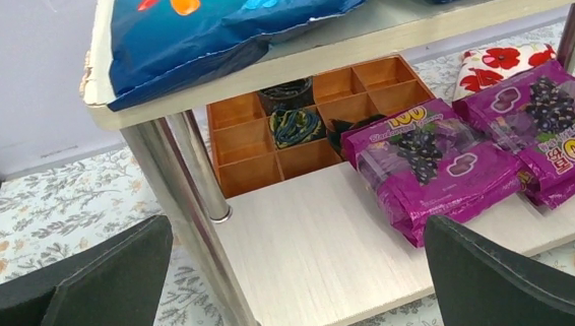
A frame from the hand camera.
1. Need the closer of the surface at 211,286 and the surface at 544,302 to the camera.
The surface at 544,302.
2. Need the closer of the surface at 75,65 and the surface at 316,17 to the camera.
The surface at 316,17.
3. Need the closer of the surface at 46,10 and the surface at 19,184 to the camera.
The surface at 46,10.
